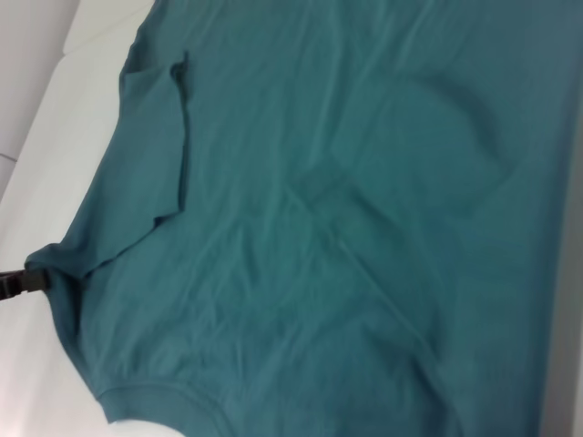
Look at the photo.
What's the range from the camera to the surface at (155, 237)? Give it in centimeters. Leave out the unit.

44.1

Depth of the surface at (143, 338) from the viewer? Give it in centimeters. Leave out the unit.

40.0

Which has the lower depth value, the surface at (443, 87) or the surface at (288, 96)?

surface at (443, 87)

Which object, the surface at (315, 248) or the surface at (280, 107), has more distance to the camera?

surface at (280, 107)

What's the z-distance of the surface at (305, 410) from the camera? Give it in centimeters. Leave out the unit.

27.0

